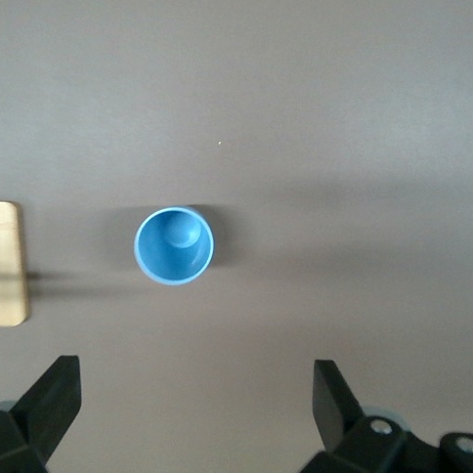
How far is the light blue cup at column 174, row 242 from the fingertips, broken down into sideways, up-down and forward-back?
left: 5.0 centimeters, up: 2.0 centimeters, forward: 33.4 centimeters
